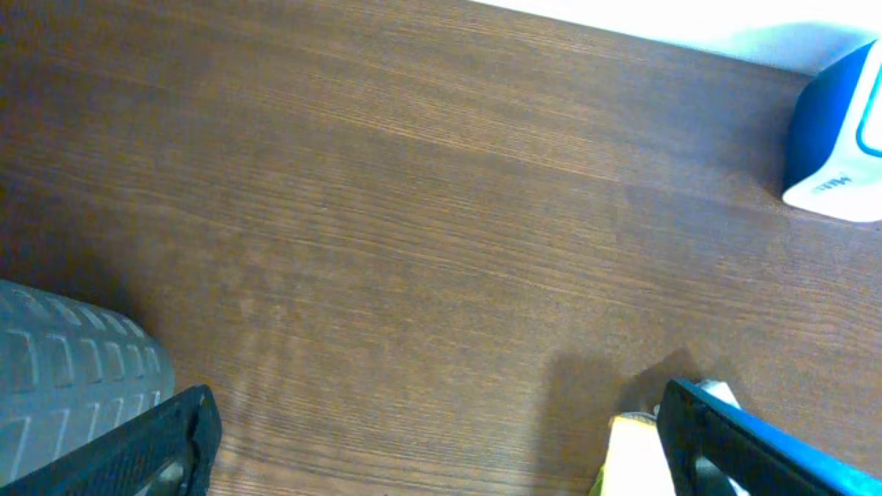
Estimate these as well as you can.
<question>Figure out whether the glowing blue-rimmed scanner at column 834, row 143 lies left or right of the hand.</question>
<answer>right</answer>
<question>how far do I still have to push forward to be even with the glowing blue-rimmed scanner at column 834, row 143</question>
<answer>0.274 metres</answer>
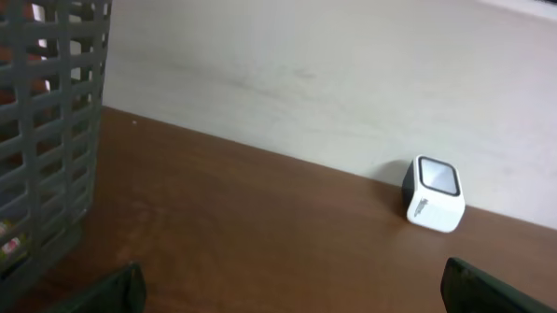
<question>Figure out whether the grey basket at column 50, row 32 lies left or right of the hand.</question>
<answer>left</answer>
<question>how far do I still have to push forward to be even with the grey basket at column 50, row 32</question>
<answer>0.129 metres</answer>
